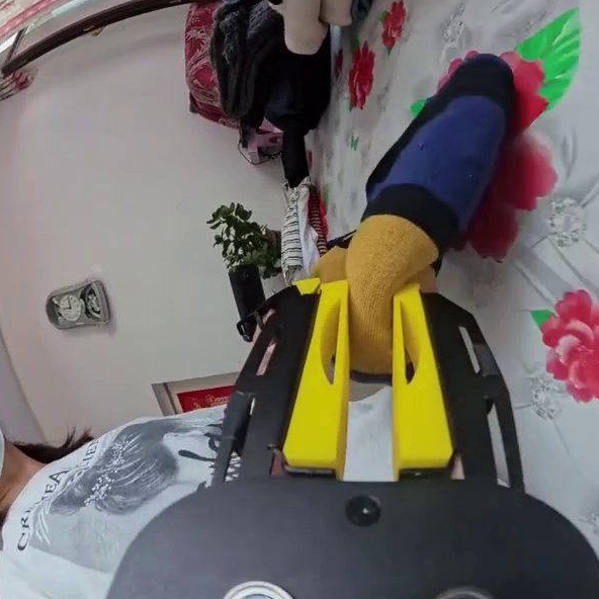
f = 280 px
the point at (x=175, y=324) vs the potted plant, which is further away
point at (x=175, y=324)
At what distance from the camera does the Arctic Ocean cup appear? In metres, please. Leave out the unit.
Can't see any Arctic Ocean cup
closer one? the point at (x=340, y=226) / the point at (x=265, y=149)
point at (x=340, y=226)
Straight-line distance, the point at (x=510, y=374) to the point at (x=247, y=192)? In metres, please. Leave out the unit.
1.80
